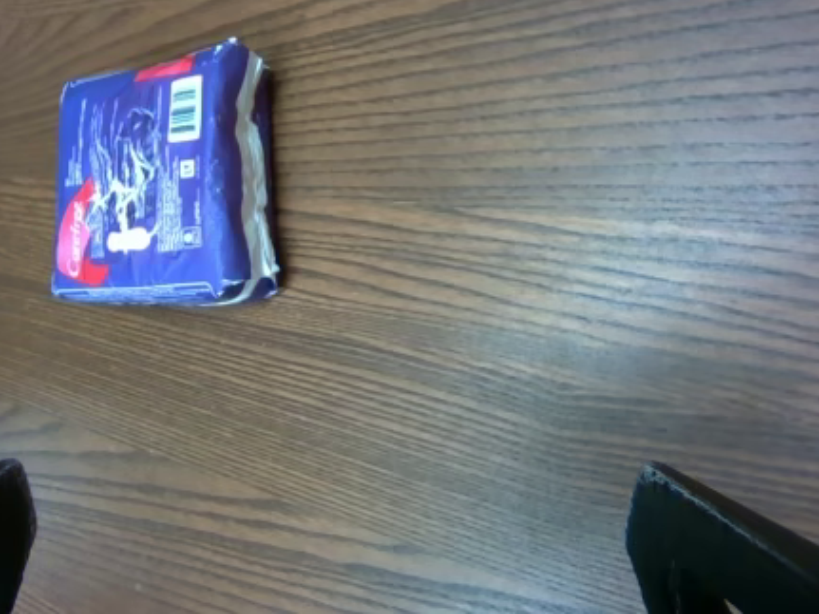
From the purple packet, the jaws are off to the right as seen in the photo.
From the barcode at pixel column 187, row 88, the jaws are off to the right as seen in the photo.
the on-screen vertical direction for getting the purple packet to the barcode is up
